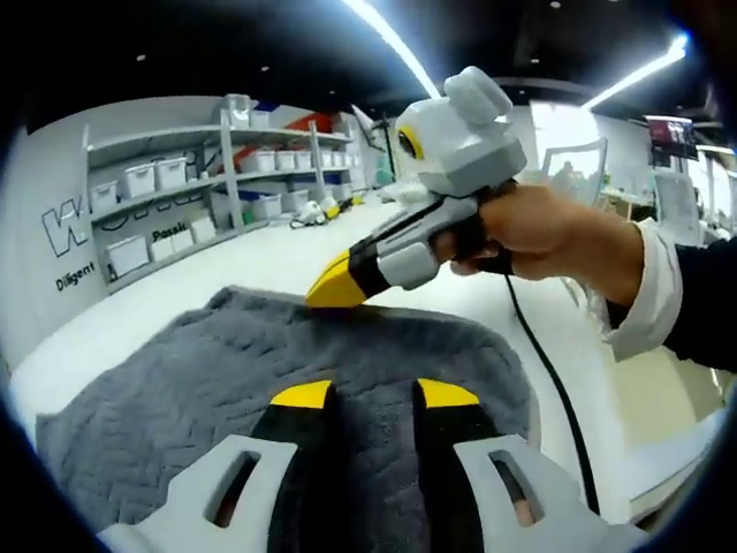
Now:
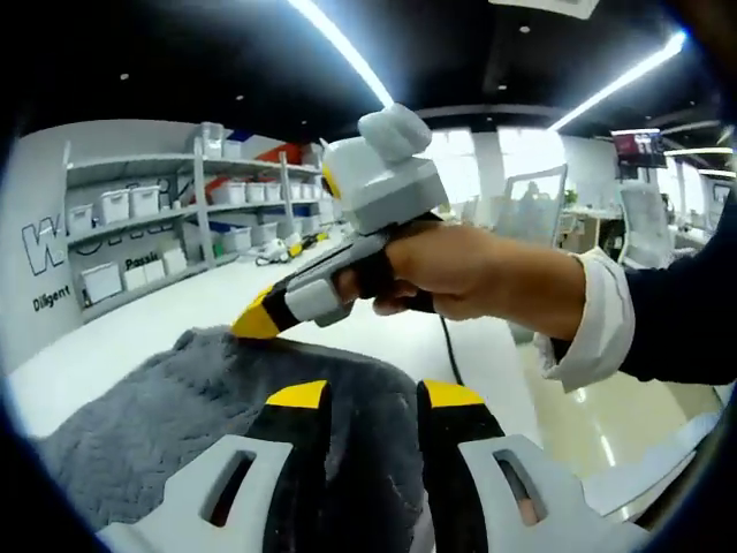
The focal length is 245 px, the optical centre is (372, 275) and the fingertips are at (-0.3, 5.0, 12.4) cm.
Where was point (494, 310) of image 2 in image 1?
[569, 270]
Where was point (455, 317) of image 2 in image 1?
[534, 277]
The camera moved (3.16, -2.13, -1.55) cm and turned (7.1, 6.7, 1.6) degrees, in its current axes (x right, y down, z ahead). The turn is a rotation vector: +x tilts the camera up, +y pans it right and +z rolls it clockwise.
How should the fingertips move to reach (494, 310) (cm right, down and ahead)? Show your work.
Same point in image 1: (569, 270)
Lens distortion: too large to triangulate
Depth ≈ 13.9 cm
Right of the camera ≈ 7.6 cm
Down from the camera ≈ 2.2 cm
Offset = (right, down, depth) − fingertips = (7.6, 2.2, 13.9) − (-0.3, 5.0, 12.4) = (7.9, -2.8, 1.5) cm
Between the fingers? no
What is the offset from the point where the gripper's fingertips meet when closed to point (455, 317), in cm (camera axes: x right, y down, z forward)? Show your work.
Same point in image 1: (534, 277)
Lens distortion: too large to triangulate
Depth ≈ 15.6 cm
Right of the camera ≈ 5.5 cm
Down from the camera ≈ 2.8 cm
Offset = (right, down, depth) − fingertips = (5.5, 2.8, 15.6) − (-0.3, 5.0, 12.4) = (5.8, -2.2, 3.2) cm
Between the fingers? no
